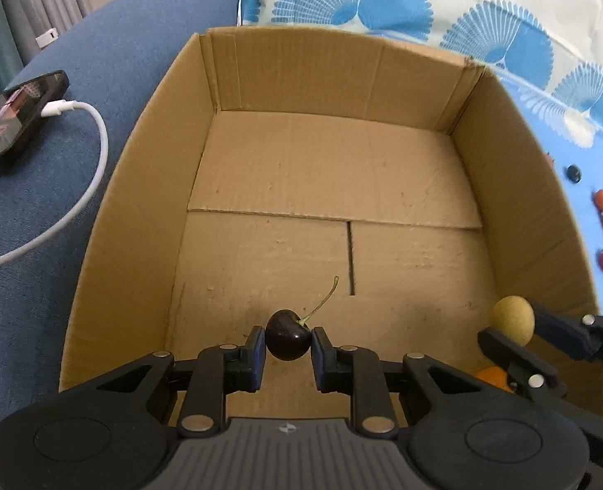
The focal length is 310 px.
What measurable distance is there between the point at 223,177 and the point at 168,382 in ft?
0.67

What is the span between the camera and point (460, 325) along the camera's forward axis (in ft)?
0.69

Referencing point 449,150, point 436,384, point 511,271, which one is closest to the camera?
point 436,384

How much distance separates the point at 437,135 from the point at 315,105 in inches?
5.41

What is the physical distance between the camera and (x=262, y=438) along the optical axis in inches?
2.09

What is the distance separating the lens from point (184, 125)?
21.6 centimetres

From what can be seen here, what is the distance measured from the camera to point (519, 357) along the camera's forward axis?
0.10 m

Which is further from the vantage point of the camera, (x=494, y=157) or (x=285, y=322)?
(x=494, y=157)

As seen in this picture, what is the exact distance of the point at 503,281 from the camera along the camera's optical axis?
0.22m

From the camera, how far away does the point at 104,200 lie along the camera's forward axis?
126 millimetres

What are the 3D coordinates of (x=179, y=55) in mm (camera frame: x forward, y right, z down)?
(186, -90, -143)

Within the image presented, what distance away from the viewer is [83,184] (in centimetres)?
12.8

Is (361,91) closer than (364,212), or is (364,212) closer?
(364,212)

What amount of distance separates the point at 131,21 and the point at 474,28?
525 millimetres

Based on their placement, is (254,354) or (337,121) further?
(337,121)

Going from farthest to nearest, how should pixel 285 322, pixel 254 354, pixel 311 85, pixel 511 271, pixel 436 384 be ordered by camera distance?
pixel 311 85
pixel 511 271
pixel 285 322
pixel 254 354
pixel 436 384

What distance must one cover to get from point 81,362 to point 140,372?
53 millimetres

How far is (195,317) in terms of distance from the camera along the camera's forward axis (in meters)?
0.20

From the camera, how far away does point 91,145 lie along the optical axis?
13.6 cm

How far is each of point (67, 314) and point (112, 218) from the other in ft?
0.18

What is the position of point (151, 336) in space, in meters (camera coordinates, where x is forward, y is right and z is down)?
(0.171, -0.095, 0.057)

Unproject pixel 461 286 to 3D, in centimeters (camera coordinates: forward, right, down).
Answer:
(22.5, 13.1, 3.2)

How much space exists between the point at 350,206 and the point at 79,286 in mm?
207
